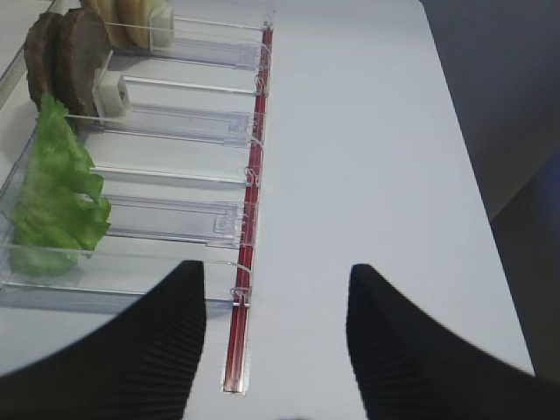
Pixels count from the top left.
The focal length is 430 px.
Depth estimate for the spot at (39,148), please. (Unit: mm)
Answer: 261
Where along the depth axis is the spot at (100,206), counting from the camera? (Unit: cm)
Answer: 25.9
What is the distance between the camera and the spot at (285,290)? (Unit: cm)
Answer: 30.8
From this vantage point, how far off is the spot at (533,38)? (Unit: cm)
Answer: 63.6
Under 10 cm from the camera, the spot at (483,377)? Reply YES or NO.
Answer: YES
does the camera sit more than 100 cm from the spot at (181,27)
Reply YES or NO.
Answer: NO
